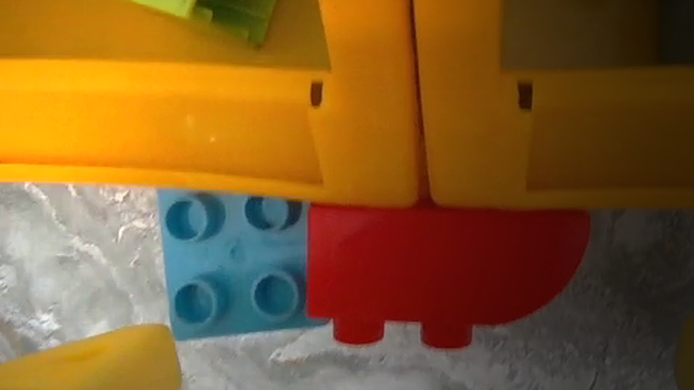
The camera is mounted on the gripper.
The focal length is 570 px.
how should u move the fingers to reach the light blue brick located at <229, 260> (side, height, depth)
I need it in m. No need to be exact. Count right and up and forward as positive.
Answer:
(-0.04, 0.00, 0.02)
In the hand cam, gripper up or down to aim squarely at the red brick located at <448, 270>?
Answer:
up
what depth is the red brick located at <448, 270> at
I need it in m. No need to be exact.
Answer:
0.10
